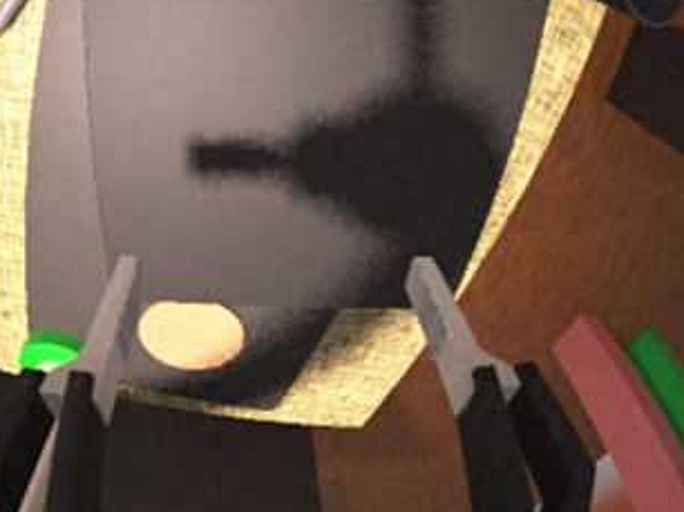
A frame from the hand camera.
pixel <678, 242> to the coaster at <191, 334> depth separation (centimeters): 153.0
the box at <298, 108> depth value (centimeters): 21.9
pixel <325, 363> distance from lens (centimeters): 42.2
